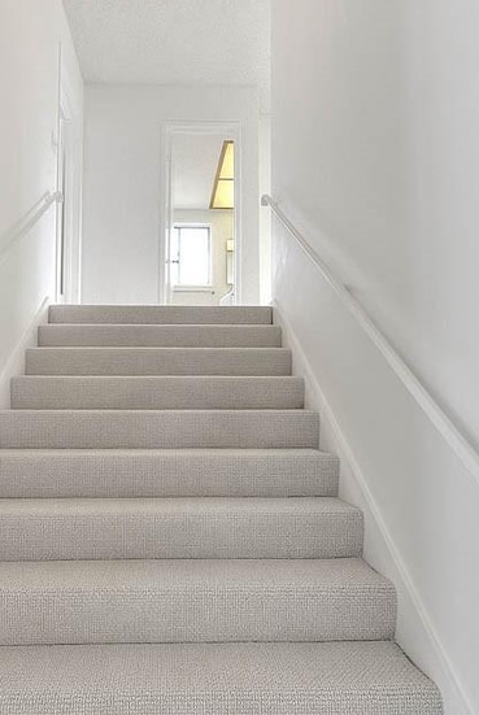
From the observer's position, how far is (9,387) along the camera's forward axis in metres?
3.05

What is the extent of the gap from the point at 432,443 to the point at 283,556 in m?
0.69

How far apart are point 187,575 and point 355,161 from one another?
4.77 feet

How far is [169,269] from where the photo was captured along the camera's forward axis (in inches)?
250

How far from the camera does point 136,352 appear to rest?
3.38m

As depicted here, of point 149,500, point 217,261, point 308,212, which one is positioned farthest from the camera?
point 217,261

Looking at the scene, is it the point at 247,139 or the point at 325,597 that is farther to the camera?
the point at 247,139

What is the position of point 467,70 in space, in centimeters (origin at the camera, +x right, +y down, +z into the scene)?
(48, -61, 159)

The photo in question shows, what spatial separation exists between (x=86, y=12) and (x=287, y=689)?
468 centimetres

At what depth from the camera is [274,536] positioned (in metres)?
2.20

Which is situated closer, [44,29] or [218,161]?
[44,29]

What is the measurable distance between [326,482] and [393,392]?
604 mm

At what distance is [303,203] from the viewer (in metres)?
3.38

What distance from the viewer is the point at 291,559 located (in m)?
2.19

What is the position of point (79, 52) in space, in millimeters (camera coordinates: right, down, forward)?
(-1266, -2408, 5614)

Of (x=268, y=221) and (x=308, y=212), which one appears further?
(x=268, y=221)

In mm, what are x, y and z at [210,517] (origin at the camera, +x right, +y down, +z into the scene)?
(-90, 488, 2180)

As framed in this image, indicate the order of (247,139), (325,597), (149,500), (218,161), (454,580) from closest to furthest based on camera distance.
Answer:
(454,580), (325,597), (149,500), (247,139), (218,161)

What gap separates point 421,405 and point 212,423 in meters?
1.22

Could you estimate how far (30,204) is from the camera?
138 inches

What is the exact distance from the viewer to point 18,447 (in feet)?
8.99

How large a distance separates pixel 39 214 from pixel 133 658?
2.55m

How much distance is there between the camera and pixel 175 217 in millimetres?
10888
